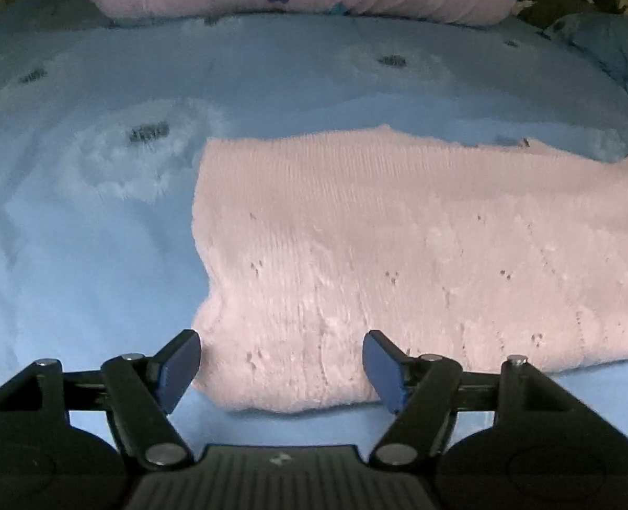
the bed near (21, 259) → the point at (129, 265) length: 10.1 centimeters
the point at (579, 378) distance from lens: 18.8 centimeters
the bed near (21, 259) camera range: 23.7 centimeters
